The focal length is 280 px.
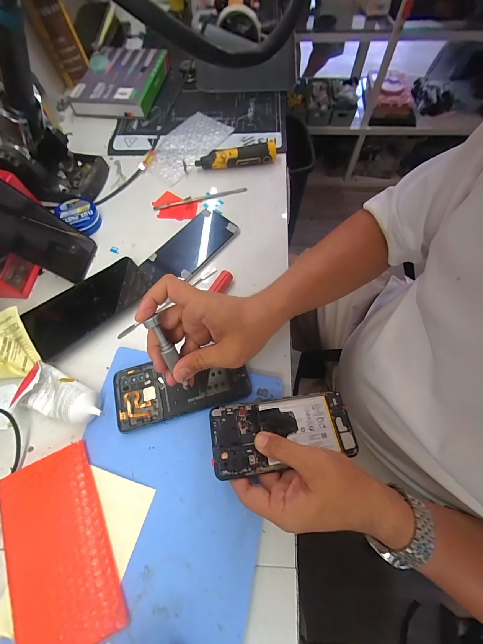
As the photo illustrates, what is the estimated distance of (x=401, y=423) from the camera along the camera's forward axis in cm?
33.0

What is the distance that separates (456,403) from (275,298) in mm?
200

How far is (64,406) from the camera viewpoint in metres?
0.32

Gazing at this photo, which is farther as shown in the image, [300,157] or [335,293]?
[300,157]

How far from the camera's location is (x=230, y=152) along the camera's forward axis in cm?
47.6

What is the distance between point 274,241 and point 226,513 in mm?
360

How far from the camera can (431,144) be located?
4.747 ft

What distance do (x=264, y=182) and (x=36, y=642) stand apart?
0.62 meters

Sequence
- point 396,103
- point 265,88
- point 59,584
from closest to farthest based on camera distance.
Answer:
1. point 59,584
2. point 265,88
3. point 396,103

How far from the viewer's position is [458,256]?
0.852ft

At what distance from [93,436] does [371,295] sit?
20.11 inches

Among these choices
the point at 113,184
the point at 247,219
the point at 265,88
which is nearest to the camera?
the point at 247,219

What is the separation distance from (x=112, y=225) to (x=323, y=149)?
1292 millimetres

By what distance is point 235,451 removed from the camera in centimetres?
29.3

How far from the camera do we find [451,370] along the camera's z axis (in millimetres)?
261

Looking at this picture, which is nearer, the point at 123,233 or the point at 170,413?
the point at 170,413

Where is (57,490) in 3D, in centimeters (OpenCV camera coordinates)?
(-19.6, 17.9, 30.2)

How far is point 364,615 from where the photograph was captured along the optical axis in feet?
2.32

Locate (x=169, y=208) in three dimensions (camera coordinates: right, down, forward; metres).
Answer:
(-0.124, -0.197, 0.480)

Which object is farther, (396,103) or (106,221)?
(396,103)

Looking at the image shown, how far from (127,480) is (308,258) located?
0.34 m

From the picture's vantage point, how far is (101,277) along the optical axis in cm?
40.7

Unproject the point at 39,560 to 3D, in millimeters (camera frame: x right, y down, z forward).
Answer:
(-197, 232, 279)
